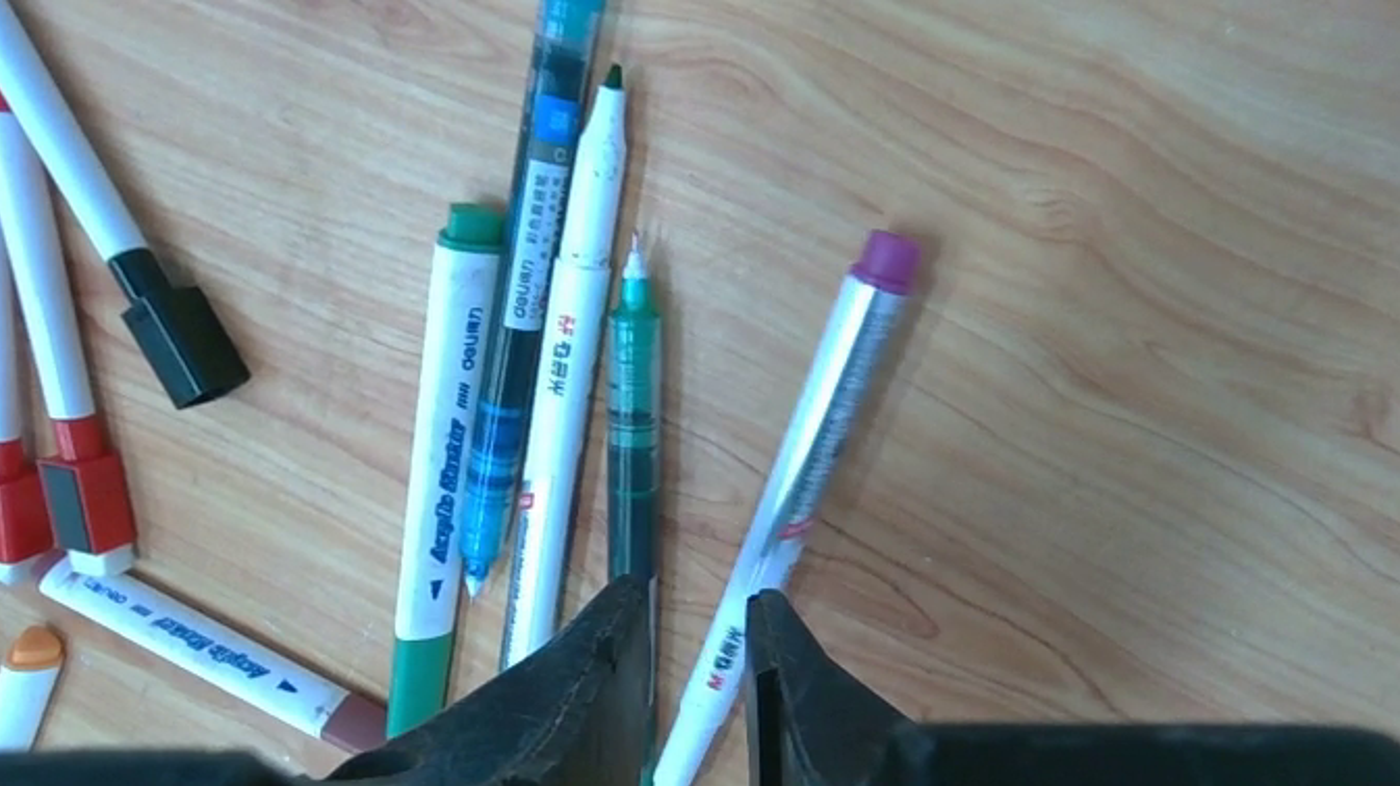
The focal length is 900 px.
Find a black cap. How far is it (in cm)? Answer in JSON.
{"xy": [184, 346], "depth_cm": 18.6}
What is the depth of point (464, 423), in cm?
17.4
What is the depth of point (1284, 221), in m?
0.128
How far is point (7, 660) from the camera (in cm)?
24.1
